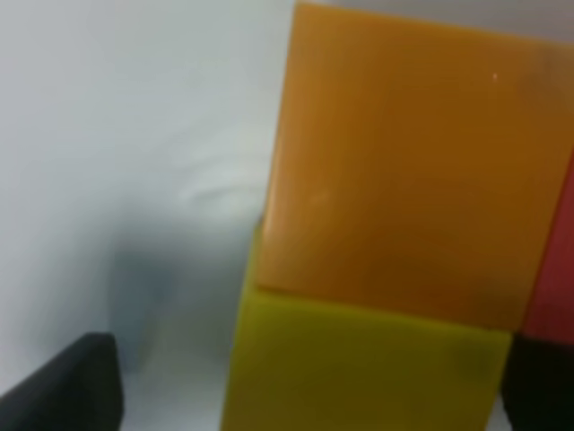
> What depth would a depth sensor at the camera report for pixel (71, 67)? (Unit: cm) Reply in plain English.
The depth is 11.2cm.
> Which is further into the scene, pixel (4, 411) or pixel (118, 257)? Reply in plain English.
Pixel (118, 257) is farther.
> how far away is pixel (560, 355) from the camera in this shot
(Unit: cm) Reply in plain English.
Roughly 9.9cm.
> How much distance separates the camera from pixel (110, 350)? (Unit: cm) Reply in plain English.
Maybe 11.4cm.
> How far is pixel (76, 185) from me, looking through this camera? (Unit: cm) Reply in plain English.
Maybe 11.7cm.
> How far is pixel (265, 19) from where the picture was taken? (Unit: cm) Reply in plain English.
Depth: 10.8cm.
> I need the actual distance from pixel (76, 185) to pixel (4, 411), not the on-screen one. (Unit: cm) Reply in plain English.
4.8cm
